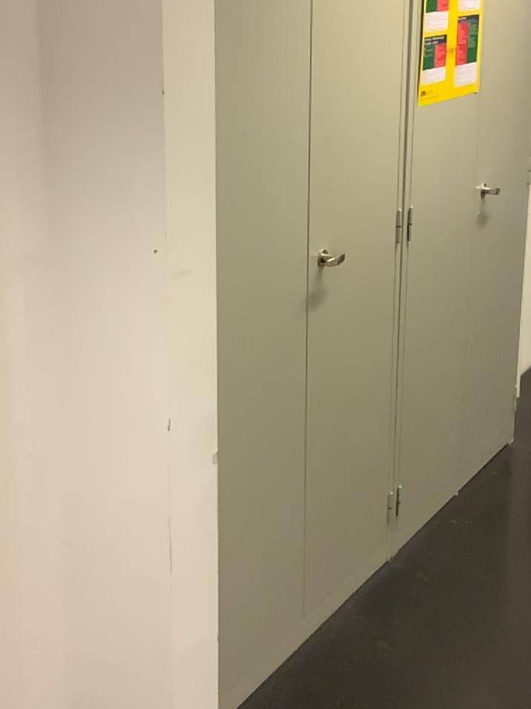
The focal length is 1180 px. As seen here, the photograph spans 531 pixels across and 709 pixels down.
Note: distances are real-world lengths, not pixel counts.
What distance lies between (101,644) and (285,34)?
1.27 metres

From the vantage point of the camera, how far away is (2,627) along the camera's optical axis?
2265 mm

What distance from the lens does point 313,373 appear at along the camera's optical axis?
280 cm

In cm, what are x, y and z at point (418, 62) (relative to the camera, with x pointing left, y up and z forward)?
(-39, 75, 297)

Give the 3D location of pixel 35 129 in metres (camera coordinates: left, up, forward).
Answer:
(0.40, 0.39, 2.05)

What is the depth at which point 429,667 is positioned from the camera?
2.84 m

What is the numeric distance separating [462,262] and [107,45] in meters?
1.81

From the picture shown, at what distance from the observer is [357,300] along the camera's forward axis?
2.93 meters

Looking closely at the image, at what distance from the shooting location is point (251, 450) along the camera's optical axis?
102 inches

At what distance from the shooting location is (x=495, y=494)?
3728 millimetres

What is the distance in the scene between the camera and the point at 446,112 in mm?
3178

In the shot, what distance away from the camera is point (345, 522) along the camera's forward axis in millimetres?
3091

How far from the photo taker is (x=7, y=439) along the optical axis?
2.19 m

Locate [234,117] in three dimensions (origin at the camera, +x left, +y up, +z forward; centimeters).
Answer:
(6, 48, 236)
